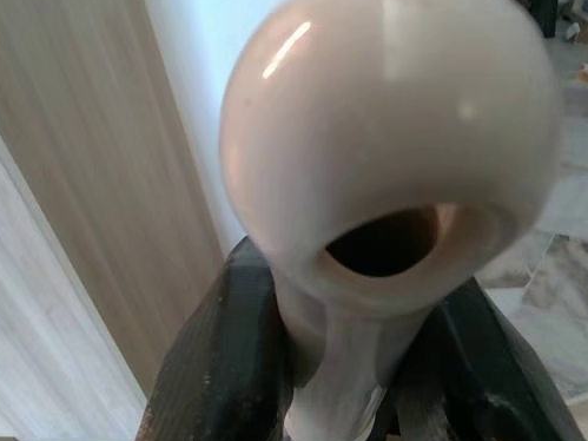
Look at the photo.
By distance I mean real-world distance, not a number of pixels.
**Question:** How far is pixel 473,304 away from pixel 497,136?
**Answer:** It comes to 2.4 cm.

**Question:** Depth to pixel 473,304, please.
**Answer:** It's 6.5 cm away.

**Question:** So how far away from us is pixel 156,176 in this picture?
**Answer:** Approximately 84.5 cm.

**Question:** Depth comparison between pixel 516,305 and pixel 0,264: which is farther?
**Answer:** I think pixel 516,305.

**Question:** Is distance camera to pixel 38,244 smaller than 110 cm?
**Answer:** yes

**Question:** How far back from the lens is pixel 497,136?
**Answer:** Around 5.6 cm.

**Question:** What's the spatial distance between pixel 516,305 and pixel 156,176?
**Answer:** Roughly 82.6 cm.

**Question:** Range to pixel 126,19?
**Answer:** Looks like 78.6 cm.

